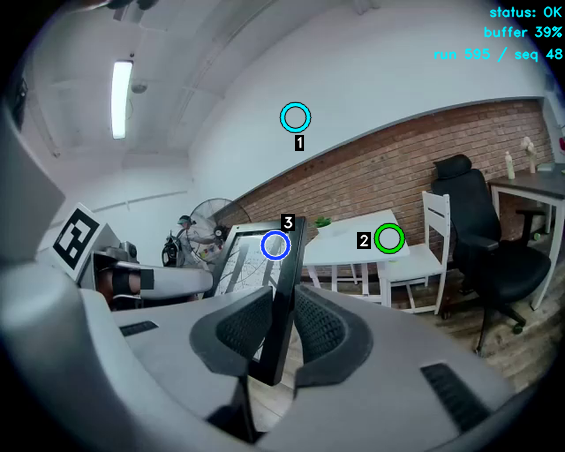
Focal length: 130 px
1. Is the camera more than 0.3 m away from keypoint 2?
yes
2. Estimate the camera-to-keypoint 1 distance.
approx. 1.132 m
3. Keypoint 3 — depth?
approx. 0.139 m
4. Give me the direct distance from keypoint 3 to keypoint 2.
approx. 0.674 m
